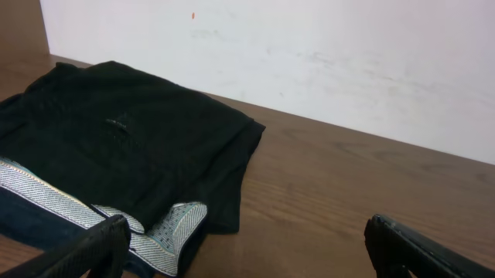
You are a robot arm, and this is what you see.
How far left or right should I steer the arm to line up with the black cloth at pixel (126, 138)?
Left 0.137m
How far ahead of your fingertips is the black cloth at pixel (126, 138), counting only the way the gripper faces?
About 0.182m
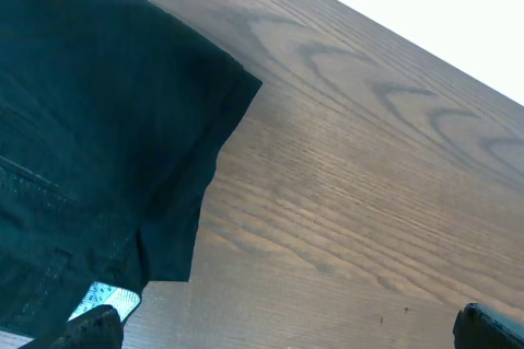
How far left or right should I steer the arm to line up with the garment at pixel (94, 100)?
Left 0.143m
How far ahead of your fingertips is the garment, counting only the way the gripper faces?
About 0.193m
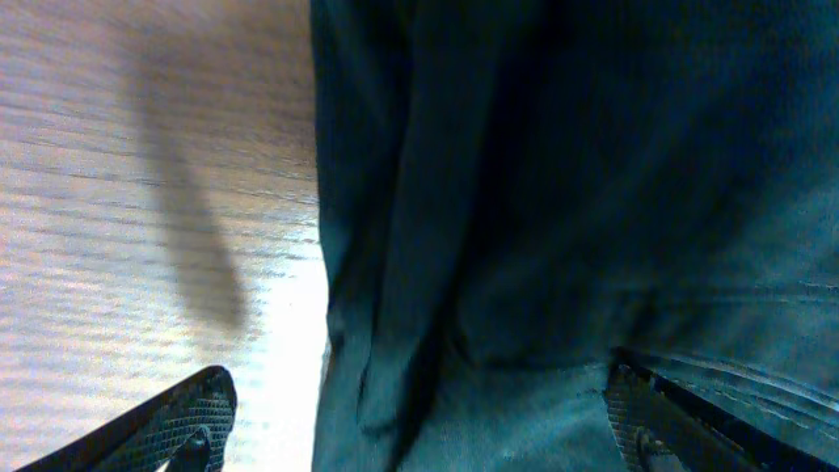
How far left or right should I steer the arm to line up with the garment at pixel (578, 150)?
Right 0.038m
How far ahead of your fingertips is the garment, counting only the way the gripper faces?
About 0.029m
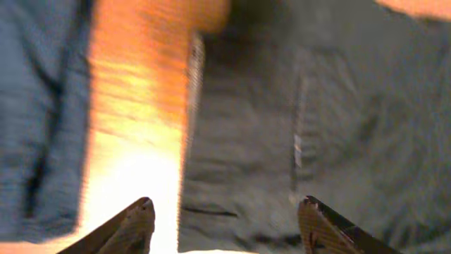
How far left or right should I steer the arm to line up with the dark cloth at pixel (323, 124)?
Right 0.101m
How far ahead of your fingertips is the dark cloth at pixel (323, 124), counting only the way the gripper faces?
About 0.146m
